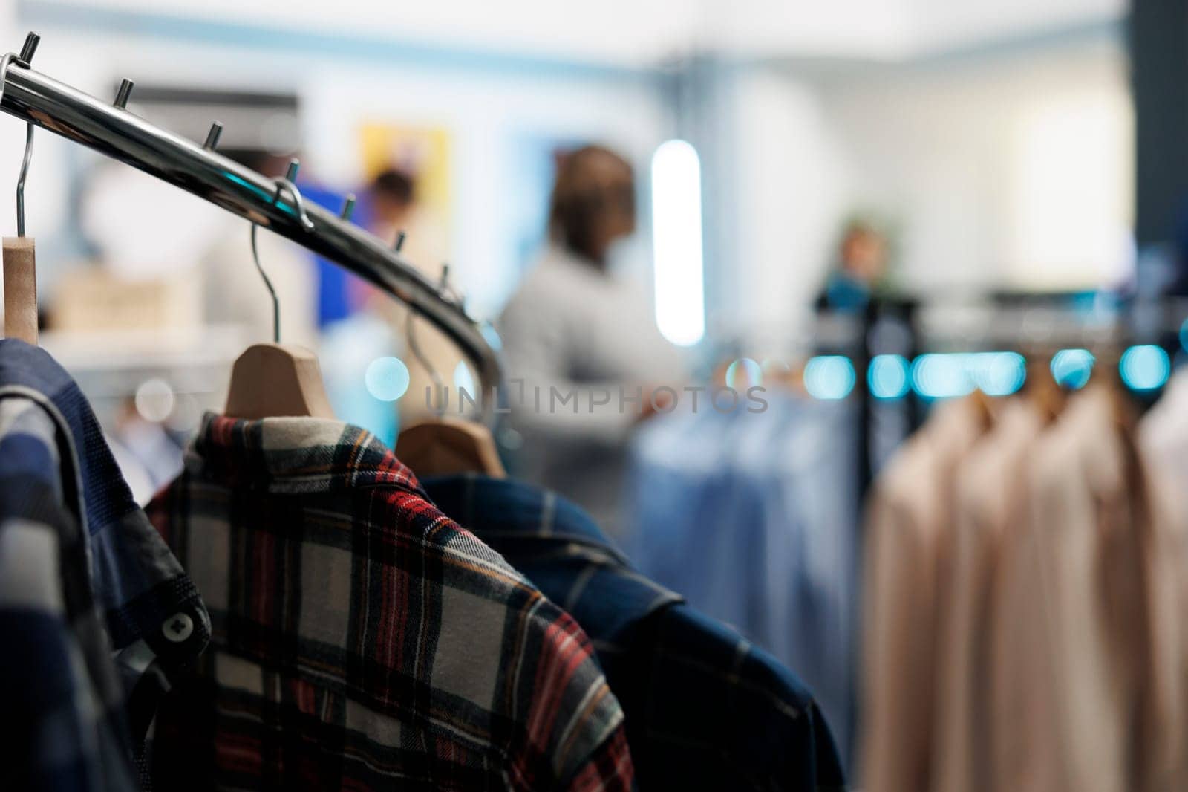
What distance is there between the navy blue shirt seen at (x=657, y=651) and the wooden hanger seen at (x=278, y=362)? No need to be exact.
It comes to 27 cm.
what is distance between the spot at pixel (x=10, y=522) and the spot at pixel (x=389, y=660)
No need to be exact.
About 26 cm.
I need to know if the spot at pixel (x=10, y=522) is closer than 140 cm to the camera. True or false?
True.
camera to the navy blue shirt seen at (x=657, y=651) distance pls
No need to be exact.
Its depth is about 91 cm.
What is the depth value of the wooden hanger seen at (x=278, y=362)? No need to be exact.
Its depth is about 89 cm.
How far back from the lens is the spot at pixel (x=132, y=643)? No need to be exact.
78 cm from the camera.
